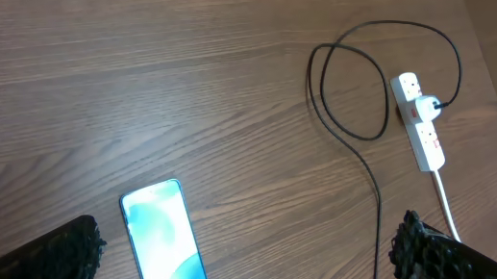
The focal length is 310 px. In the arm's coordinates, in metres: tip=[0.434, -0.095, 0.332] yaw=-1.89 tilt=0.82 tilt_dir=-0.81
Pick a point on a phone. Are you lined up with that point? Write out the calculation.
Phone: pixel (171, 269)
Where the gripper would land if lowered vertically: (128, 207)
Offset right in the picture ≈ 0.058 m
Offset up in the picture ≈ -0.077 m
Picture right, in the arm's axes = (cos(yaw), sin(yaw)) = (cos(-1.89), sin(-1.89)) = (-0.314, -0.949)
Picture up, in the arm's axes = (-sin(yaw), cos(yaw)) = (0.949, -0.314)
Move = offset right · picture right + offset up · picture up = 0.058 · (-0.314, -0.949) + (-0.077) · (0.949, -0.314) = (-0.091, -0.031) m
New position = tip + move = (0.434, -0.095) + (-0.091, -0.031) = (0.343, -0.126) m
Length of the move = √((-0.091)² + (-0.031)²) = 0.096 m
Lined up (within 0.02 m)? 0.096 ≥ 0.02, so no
